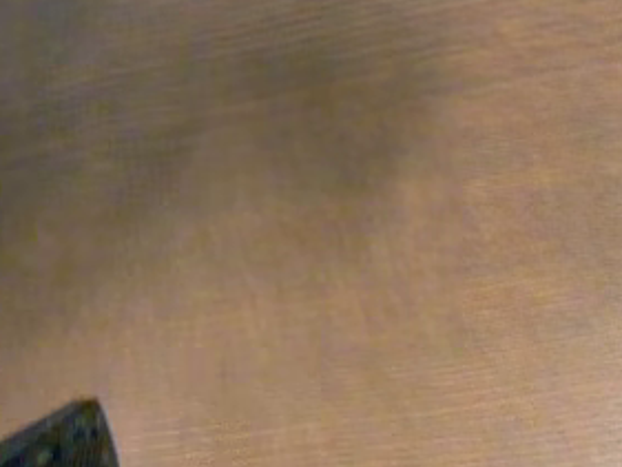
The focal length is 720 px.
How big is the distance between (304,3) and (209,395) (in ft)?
0.45

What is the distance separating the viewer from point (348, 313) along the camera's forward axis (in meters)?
0.24

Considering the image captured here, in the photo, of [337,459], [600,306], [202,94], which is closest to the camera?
[600,306]

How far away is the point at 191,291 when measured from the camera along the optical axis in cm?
26.0

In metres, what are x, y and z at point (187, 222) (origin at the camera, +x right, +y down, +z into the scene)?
(-0.041, -0.004, 0.262)

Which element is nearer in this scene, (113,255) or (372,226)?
(372,226)

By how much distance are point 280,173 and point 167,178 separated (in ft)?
0.14

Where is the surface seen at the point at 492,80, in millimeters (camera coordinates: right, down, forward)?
(61, -51, 232)

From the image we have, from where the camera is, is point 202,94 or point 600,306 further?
point 202,94

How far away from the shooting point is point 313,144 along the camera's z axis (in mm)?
250

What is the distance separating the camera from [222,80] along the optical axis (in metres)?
0.26

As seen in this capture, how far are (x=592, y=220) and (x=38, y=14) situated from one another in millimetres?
217

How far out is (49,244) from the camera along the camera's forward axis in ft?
0.91

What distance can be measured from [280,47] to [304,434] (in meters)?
0.13

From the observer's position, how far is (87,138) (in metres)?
0.28

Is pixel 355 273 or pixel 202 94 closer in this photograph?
pixel 355 273

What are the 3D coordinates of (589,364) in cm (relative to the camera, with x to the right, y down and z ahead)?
(8.7, 4.1, 21.6)

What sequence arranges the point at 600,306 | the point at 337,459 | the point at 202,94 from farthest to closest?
the point at 202,94
the point at 337,459
the point at 600,306

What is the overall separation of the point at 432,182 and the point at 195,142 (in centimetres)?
8.6

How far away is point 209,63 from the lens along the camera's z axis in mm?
265

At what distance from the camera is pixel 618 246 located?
215mm

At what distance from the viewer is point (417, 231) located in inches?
9.31

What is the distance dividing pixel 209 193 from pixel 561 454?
14.5 cm
